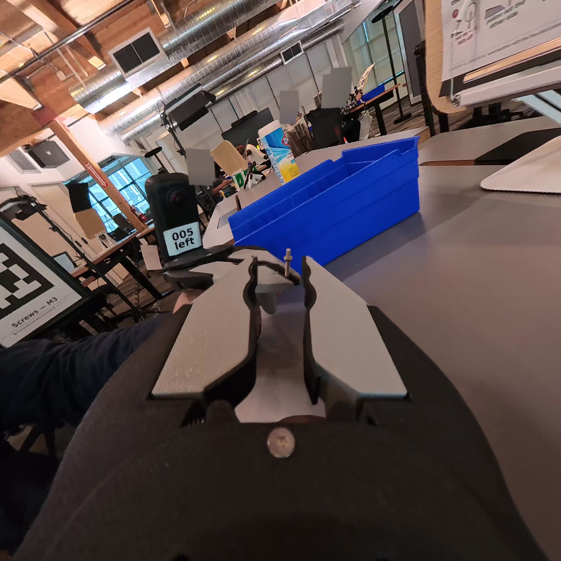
How far into the scene is pixel (74, 369), counting from the camera? Reply in plain English.
That's 13.2 in.
Tell me how far into the scene pixel (499, 144) sits, measured from the camera. Reply in plain English.
Roughly 16.4 in.
Tell me the distance between the camera and pixel (265, 360). Reply in plain English.
It's roughly 10.2 in from the lens.
Need the camera-distance difference: pixel (78, 147) minus pixel (535, 241). Reply in plain English.
151.8 in more distance.
Pixel (541, 5) and pixel (91, 230): which one is nearer to the camera? Reply in plain English.
That would be pixel (541, 5).
Based on this photo, what's the distance between pixel (91, 230) and pixel (541, 5)? Reply in plain English.
About 104.5 in.
Estimate how far pixel (74, 369) lies from pixel (535, 241) in the physical scene. Reply in plain English.
About 22.3 in, straight-line.
